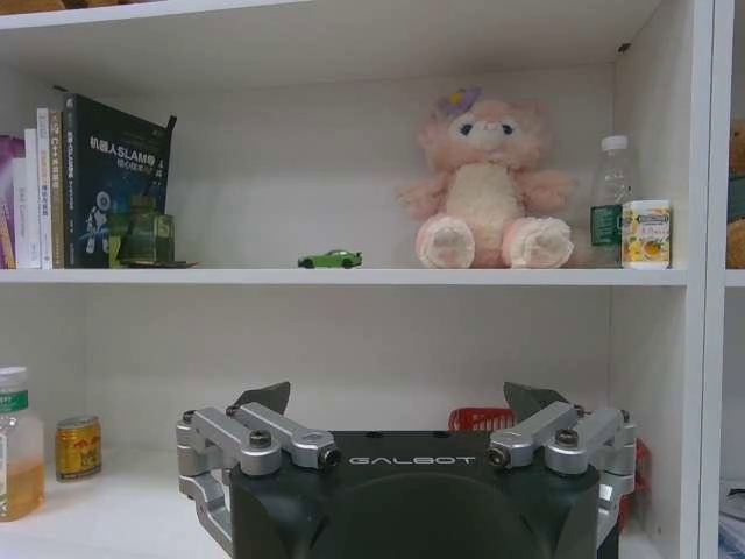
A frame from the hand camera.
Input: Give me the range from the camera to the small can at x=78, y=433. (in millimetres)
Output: 739
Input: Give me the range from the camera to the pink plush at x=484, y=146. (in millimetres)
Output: 630
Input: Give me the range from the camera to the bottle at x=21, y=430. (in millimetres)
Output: 634
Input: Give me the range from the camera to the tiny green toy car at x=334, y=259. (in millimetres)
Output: 577
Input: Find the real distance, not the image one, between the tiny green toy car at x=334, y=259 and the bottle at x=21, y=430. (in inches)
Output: 19.8
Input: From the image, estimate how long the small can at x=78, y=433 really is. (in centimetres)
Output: 9.7
